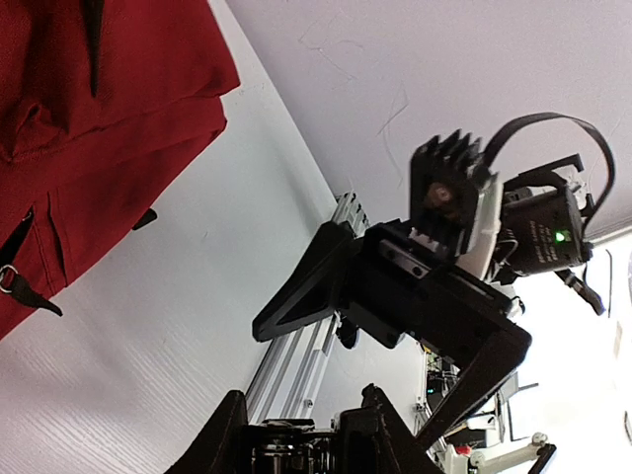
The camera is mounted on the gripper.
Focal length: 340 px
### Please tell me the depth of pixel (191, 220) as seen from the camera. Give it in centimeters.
33.9 cm

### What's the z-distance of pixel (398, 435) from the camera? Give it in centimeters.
6.6 cm

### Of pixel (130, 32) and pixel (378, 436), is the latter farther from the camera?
no

